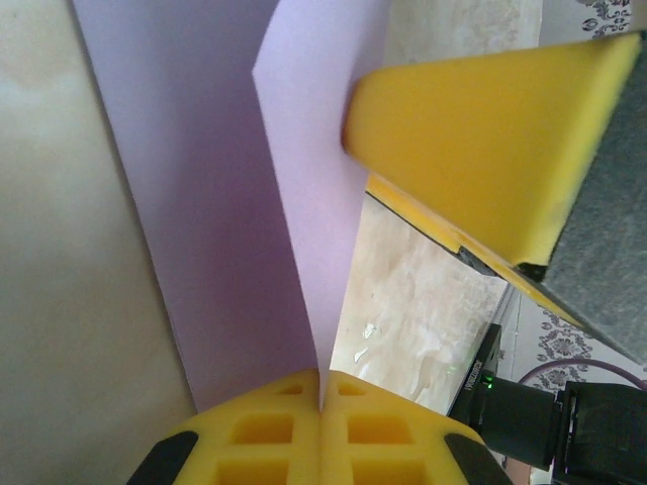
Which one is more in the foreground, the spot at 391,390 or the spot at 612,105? The spot at 612,105 is nearer the lens.
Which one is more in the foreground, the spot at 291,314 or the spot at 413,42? The spot at 291,314 is nearer the lens.
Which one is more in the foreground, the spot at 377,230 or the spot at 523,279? The spot at 523,279 is nearer the lens.
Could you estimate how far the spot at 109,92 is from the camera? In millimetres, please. The spot at 109,92 sits about 60 mm away.
